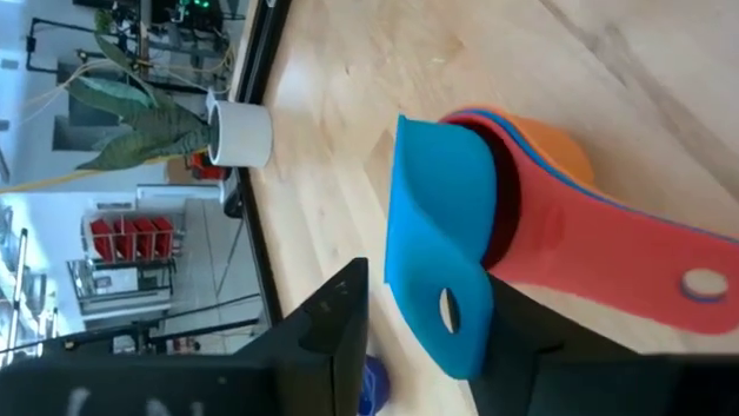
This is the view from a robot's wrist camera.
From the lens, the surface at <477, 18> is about 23.6 cm away.
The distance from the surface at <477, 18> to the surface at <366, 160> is 15.5 cm.
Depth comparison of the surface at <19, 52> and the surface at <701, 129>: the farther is the surface at <19, 52>.
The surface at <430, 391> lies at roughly 28.4 cm from the camera.
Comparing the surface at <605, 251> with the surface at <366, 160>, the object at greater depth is the surface at <366, 160>.
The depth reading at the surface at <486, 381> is 8.1 cm.
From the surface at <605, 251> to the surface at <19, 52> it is 526.3 cm.
